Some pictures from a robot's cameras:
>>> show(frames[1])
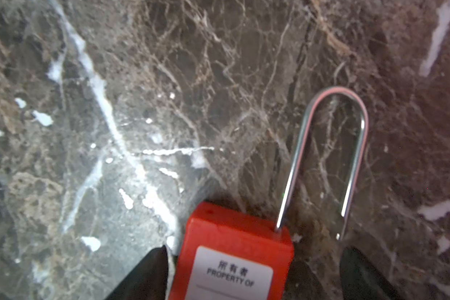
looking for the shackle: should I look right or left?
Right
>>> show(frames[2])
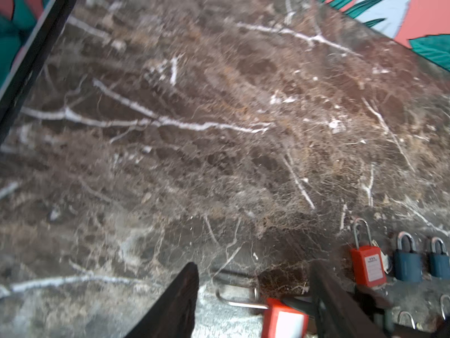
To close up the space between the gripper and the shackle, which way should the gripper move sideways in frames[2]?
Right
